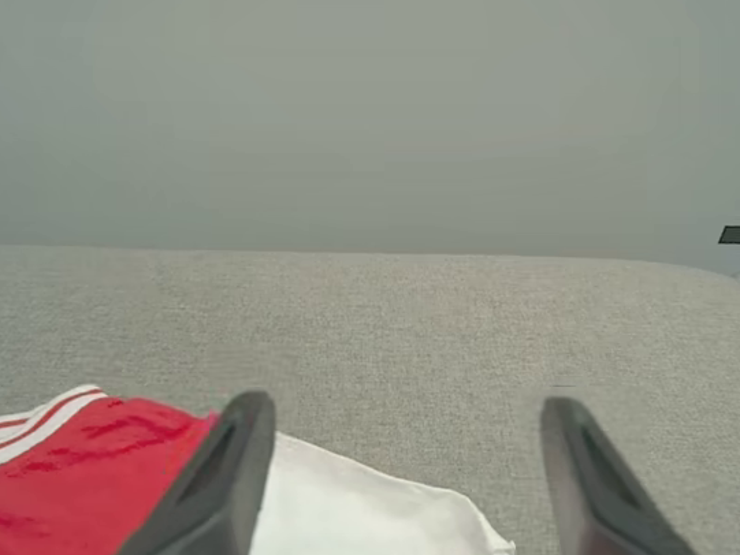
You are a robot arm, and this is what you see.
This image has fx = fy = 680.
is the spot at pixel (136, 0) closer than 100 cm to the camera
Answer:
yes
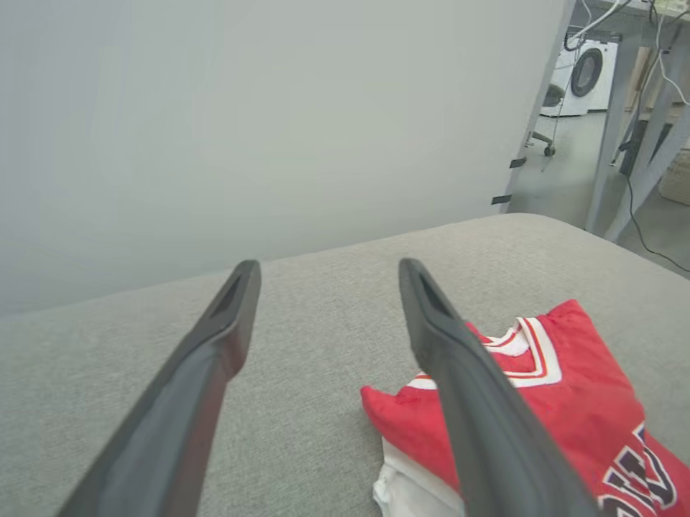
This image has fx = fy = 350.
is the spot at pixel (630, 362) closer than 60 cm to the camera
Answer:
yes
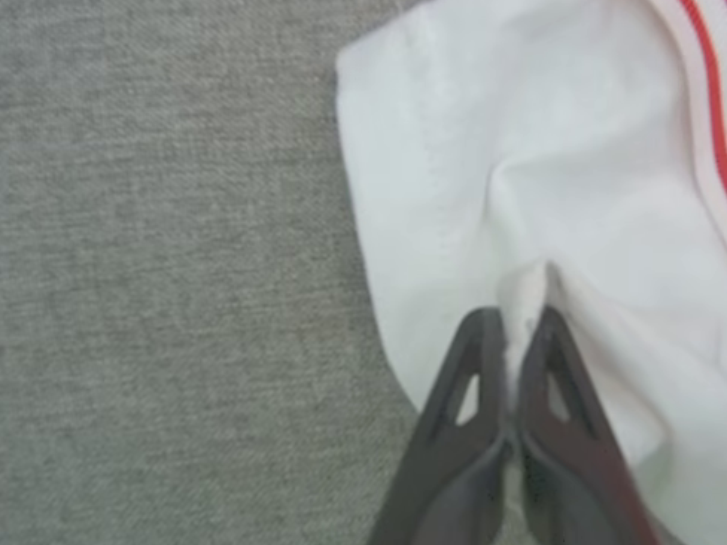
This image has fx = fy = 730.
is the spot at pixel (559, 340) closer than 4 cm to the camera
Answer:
no
